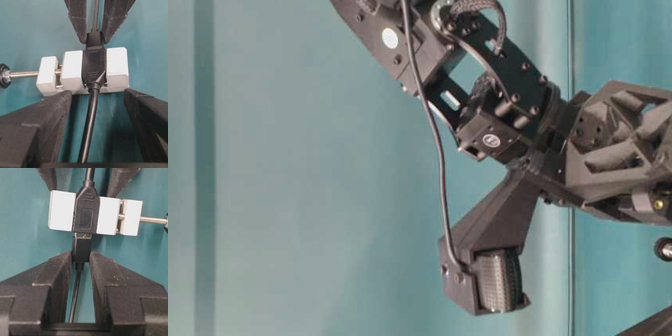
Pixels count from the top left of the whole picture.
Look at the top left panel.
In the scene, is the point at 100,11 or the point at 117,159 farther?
the point at 100,11

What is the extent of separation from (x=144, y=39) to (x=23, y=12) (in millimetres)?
128

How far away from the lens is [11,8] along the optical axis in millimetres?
240

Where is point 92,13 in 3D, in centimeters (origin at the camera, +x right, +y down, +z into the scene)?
(0.8, -6.7, 21.3)

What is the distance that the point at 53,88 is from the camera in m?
0.168

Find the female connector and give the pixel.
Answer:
(84, 71)

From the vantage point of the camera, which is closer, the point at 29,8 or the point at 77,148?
the point at 77,148

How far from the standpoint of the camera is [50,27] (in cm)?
21.9

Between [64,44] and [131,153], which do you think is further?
[64,44]

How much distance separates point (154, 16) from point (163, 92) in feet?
0.251

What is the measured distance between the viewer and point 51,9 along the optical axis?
228 millimetres

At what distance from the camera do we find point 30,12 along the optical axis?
23.3cm

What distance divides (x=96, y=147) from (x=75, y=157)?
0.073 feet

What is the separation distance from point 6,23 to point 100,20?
0.098m

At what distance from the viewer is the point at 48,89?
0.547 feet

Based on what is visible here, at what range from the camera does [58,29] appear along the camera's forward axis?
216 mm

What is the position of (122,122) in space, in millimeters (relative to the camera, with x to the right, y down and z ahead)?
(28, 28, 158)

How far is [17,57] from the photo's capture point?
0.210 m
